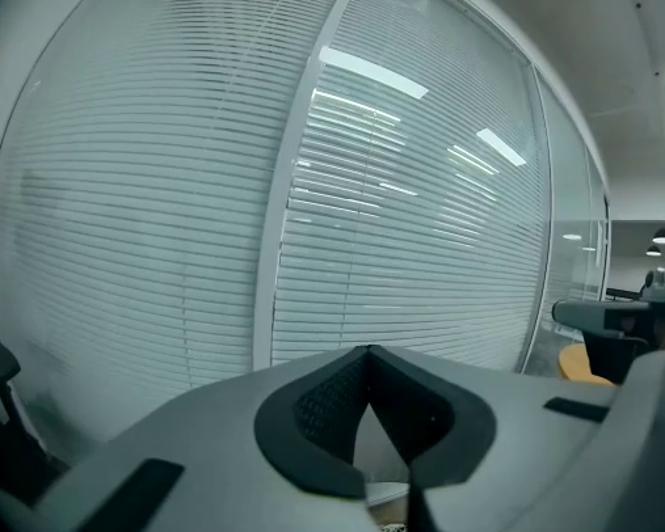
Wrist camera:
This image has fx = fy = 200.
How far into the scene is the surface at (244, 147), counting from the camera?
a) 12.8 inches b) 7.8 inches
a
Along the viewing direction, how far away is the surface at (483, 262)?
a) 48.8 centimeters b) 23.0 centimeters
a
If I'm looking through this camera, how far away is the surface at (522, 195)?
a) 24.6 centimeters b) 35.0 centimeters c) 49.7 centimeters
c
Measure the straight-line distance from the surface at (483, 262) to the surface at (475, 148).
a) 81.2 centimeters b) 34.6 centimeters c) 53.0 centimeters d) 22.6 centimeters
b
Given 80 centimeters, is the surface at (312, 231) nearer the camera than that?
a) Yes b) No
a
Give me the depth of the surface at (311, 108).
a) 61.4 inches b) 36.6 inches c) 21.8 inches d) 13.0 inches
d
